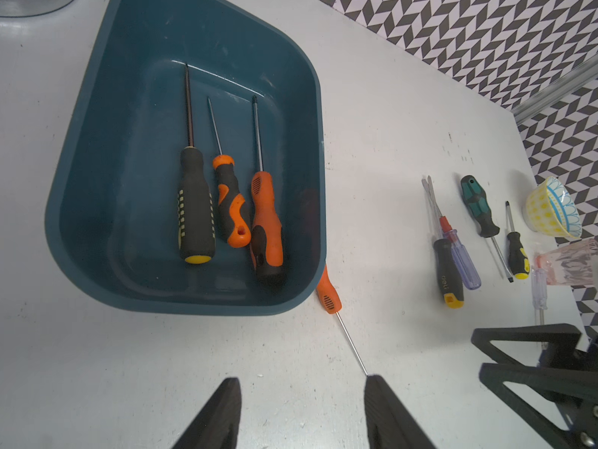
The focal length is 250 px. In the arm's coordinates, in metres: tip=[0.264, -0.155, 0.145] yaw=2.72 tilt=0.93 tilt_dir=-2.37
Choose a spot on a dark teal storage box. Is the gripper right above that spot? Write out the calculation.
Dark teal storage box: pixel (112, 235)
Going straight down, the gripper lands at: (215, 359)
Offset right in the image ≈ -0.087 m
Offset up in the image ≈ 0.082 m
Image right, in the arm's axes = (cos(yaw), sin(yaw)) = (cos(2.72), sin(2.72)) = (-0.912, 0.409)
Image up, in the arm's axes = (-sin(yaw), cos(yaw)) = (-0.409, -0.912)
Move = offset right × image right + offset up × image up = -0.087 × (-0.912, 0.409) + 0.082 × (-0.409, -0.912) = (0.046, -0.110) m
New position = tip + move = (0.264, -0.155) + (0.046, -0.110) = (0.310, -0.265) m
Distance to move = √(0.046² + (-0.110)²) = 0.119 m
Lined up (within 0.02 m)? 0.119 ≥ 0.02, so no
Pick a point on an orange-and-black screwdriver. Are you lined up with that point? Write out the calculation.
Orange-and-black screwdriver: pixel (265, 246)
Going straight down, the gripper lands at: (215, 359)
Offset right in the image ≈ 0.027 m
Offset up in the image ≈ 0.082 m
Image right, in the arm's axes = (cos(yaw), sin(yaw)) = (cos(2.72), sin(2.72)) = (-0.912, 0.409)
Image up, in the arm's axes = (-sin(yaw), cos(yaw)) = (-0.409, -0.912)
Move = offset right × image right + offset up × image up = 0.027 × (-0.912, 0.409) + 0.082 × (-0.409, -0.912) = (-0.058, -0.064) m
New position = tip + move = (0.264, -0.155) + (-0.058, -0.064) = (0.206, -0.219) m
Distance to move = √((-0.058)² + (-0.064)²) = 0.086 m
Lined up (within 0.02 m)? 0.086 ≥ 0.02, so no
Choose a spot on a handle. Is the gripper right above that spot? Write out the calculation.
Handle: pixel (195, 196)
Going straight down, the gripper lands at: (215, 359)
Offset right in the image ≈ -0.035 m
Offset up in the image ≈ 0.115 m
Image right, in the arm's axes = (cos(yaw), sin(yaw)) = (cos(2.72), sin(2.72)) = (-0.912, 0.409)
Image up, in the arm's axes = (-sin(yaw), cos(yaw)) = (-0.409, -0.912)
Move = offset right × image right + offset up × image up = -0.035 × (-0.912, 0.409) + 0.115 × (-0.409, -0.912) = (-0.015, -0.119) m
New position = tip + move = (0.264, -0.155) + (-0.015, -0.119) = (0.249, -0.274) m
Distance to move = √((-0.015)² + (-0.119)²) = 0.120 m
Lined up (within 0.02 m)? 0.120 ≥ 0.02, so no
